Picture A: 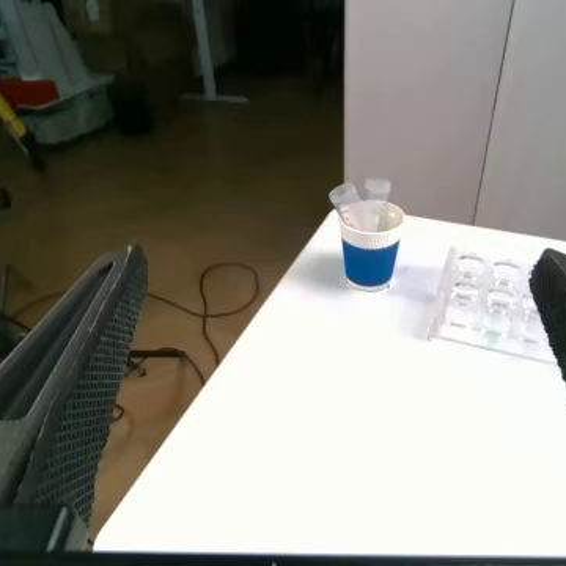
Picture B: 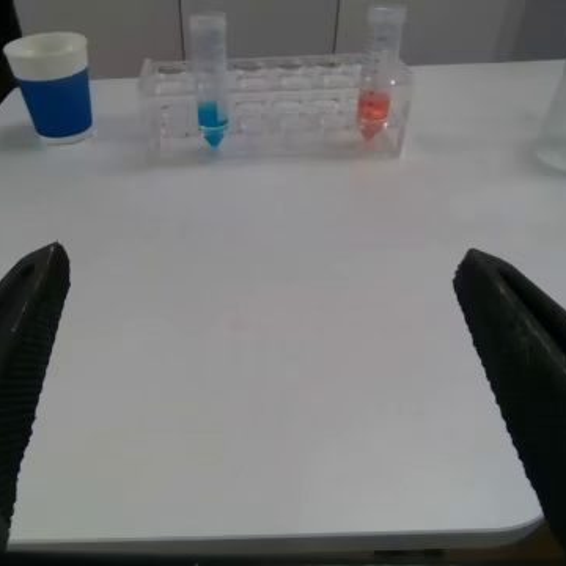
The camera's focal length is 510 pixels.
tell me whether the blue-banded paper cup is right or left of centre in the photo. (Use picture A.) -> right
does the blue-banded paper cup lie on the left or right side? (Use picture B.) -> left
